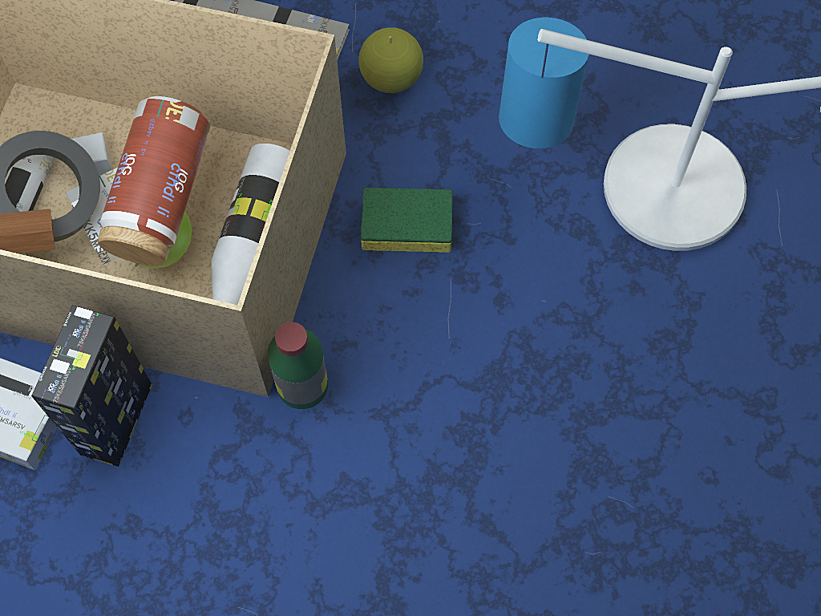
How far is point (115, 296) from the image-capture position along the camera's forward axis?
112.4cm

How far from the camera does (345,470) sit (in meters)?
1.248

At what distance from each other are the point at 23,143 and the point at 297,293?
31.8 centimetres

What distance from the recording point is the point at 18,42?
134.9cm

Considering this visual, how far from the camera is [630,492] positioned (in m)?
1.237

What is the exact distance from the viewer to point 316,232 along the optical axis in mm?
1331

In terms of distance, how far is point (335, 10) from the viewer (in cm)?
147.8

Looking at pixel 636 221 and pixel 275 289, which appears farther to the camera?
pixel 636 221

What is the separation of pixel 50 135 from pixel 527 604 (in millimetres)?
675

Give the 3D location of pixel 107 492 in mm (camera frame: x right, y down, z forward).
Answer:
(-303, 184, 1239)

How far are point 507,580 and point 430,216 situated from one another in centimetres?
39.0

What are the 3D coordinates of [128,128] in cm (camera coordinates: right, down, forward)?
(-32.0, -20.3, 140.8)

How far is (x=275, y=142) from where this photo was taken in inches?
55.13

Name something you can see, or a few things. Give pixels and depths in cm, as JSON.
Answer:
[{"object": "jar", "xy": [153, 180], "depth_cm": 118.3}, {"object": "box", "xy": [93, 386], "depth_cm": 111.9}]

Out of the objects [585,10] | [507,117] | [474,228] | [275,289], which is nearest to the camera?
[275,289]

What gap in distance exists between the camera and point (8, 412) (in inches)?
48.76

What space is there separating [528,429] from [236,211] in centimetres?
37.9

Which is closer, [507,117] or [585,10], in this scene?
[507,117]
